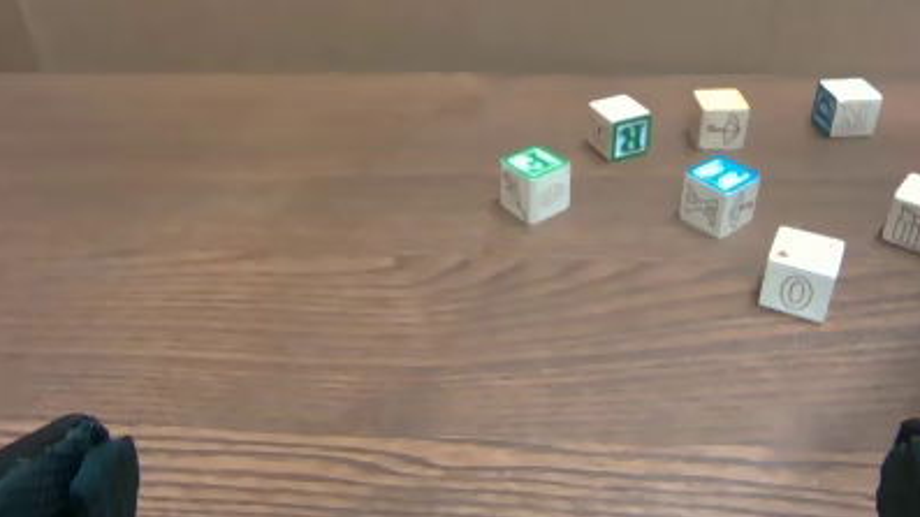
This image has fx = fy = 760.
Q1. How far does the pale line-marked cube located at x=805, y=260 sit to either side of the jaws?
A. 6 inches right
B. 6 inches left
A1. A. 6 inches right

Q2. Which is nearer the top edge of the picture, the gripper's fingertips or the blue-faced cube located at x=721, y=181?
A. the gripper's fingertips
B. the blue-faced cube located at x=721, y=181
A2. B. the blue-faced cube located at x=721, y=181

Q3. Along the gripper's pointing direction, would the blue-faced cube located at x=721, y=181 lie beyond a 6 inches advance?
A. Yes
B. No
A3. A. Yes

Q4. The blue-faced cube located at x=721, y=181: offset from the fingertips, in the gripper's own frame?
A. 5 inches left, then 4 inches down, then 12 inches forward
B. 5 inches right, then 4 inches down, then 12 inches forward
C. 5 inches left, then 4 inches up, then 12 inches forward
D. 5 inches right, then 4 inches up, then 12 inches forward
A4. B. 5 inches right, then 4 inches down, then 12 inches forward

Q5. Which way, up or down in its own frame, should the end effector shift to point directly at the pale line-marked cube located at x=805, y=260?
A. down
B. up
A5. A. down

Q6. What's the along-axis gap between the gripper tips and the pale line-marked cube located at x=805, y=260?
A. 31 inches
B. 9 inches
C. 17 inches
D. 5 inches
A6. B. 9 inches

